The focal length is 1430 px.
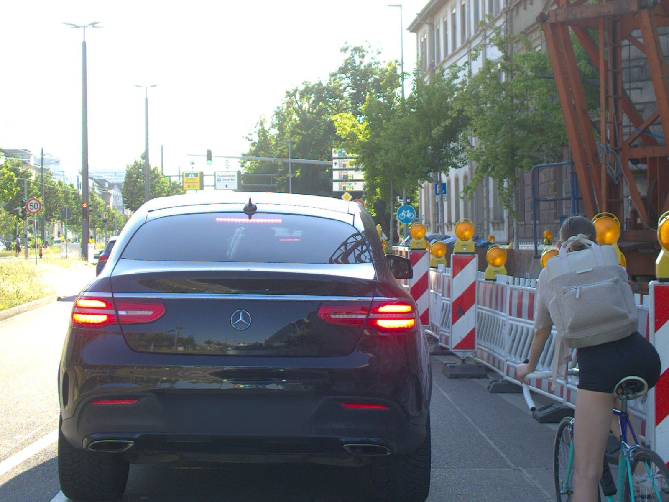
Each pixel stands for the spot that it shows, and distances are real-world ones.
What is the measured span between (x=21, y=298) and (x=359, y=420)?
21.7 meters

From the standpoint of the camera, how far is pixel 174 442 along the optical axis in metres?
6.98

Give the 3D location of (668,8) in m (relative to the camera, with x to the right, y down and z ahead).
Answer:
(3.39, -2.44, 14.57)

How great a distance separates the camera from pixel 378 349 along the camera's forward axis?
702cm

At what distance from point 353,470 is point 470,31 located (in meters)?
56.1

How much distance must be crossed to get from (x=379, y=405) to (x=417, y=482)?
86 cm

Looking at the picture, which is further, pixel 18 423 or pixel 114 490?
pixel 18 423

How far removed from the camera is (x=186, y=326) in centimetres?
703

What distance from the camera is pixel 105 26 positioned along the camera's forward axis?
241 feet

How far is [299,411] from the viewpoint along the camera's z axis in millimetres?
6962

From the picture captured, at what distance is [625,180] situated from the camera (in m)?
15.5

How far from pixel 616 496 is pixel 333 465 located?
2.14m

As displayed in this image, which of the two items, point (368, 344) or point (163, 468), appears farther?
point (163, 468)

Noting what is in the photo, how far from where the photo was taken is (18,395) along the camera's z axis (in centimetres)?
1293

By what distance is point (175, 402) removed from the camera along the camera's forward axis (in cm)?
706

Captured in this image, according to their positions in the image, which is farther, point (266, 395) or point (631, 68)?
point (631, 68)

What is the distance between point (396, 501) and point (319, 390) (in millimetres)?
1054

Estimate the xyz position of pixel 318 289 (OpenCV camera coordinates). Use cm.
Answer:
(-8, 19, 704)

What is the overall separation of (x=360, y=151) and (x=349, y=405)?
178 feet

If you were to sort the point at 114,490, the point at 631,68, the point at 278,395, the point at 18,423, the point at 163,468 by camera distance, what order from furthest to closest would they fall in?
1. the point at 631,68
2. the point at 18,423
3. the point at 163,468
4. the point at 114,490
5. the point at 278,395

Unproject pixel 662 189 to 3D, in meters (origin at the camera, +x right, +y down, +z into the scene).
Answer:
(3.61, -0.68, 15.84)

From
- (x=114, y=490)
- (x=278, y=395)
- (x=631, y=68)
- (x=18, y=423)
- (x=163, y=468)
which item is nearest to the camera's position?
(x=278, y=395)

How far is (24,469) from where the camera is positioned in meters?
9.14
